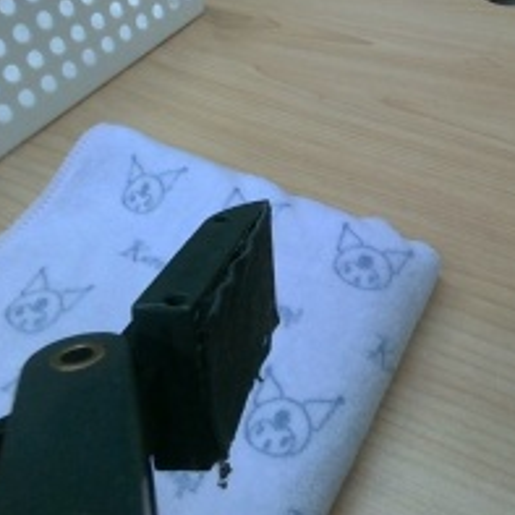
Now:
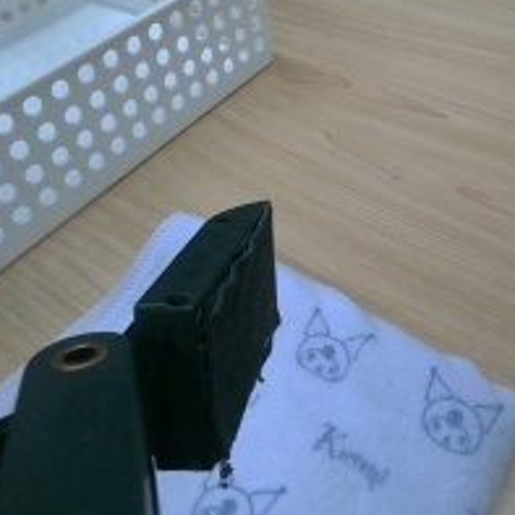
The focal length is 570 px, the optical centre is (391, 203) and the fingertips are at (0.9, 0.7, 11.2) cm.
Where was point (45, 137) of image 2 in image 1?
out of view
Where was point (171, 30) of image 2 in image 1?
out of view
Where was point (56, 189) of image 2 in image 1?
out of view
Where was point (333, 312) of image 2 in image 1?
[251, 188]
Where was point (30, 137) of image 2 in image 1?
out of view
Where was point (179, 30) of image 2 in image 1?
out of view
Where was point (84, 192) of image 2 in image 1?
[17, 130]
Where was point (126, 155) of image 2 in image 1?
[58, 95]
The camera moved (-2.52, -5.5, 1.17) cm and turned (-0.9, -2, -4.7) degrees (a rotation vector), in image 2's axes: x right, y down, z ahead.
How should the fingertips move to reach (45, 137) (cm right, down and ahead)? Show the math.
In image 1: out of view, so can't triangulate
Depth ≈ 26.9 cm
Right of the camera = (x - centre x) * depth / focal length = (45 - 391) * 26.9 / 570 = -16.3 cm
Down from the camera = (y - centre y) * depth / focal length = (137 - 203) * 26.9 / 570 = -3.1 cm
Offset = (right, down, depth) - fingertips = (-16.3, -3.1, 26.9) - (0.9, 0.7, 11.2) = (-17.2, -3.8, 15.7) cm
Between the fingers? no
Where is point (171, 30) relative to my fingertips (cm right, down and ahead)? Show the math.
In image 1: out of view, so can't triangulate
Depth ≈ 30.6 cm
Right of the camera = (x - centre x) * depth / focal length = (171 - 391) * 30.6 / 570 = -11.8 cm
Down from the camera = (y - centre y) * depth / focal length = (30 - 203) * 30.6 / 570 = -9.3 cm
Offset = (right, down, depth) - fingertips = (-11.8, -9.3, 30.6) - (0.9, 0.7, 11.2) = (-12.7, -10.0, 19.4) cm
Between the fingers? no
